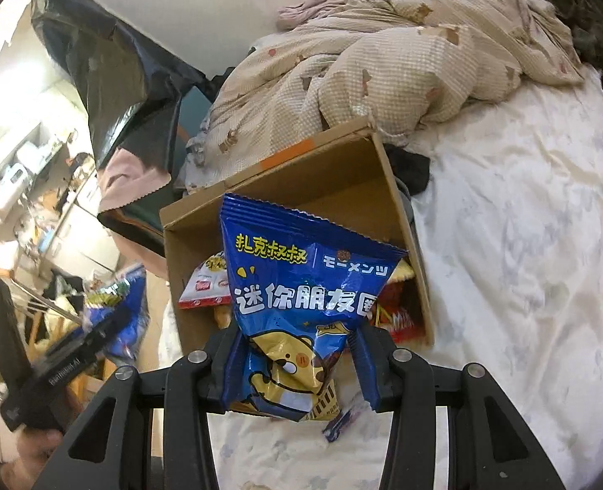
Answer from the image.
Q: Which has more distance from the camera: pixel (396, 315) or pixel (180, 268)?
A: pixel (180, 268)
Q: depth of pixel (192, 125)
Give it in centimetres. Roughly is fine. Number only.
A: 91
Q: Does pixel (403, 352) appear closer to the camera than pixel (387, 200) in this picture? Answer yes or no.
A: Yes
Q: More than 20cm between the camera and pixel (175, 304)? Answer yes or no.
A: Yes
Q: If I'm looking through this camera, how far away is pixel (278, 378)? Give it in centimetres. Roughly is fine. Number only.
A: 9
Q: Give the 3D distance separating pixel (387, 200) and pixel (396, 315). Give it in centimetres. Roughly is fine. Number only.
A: 13
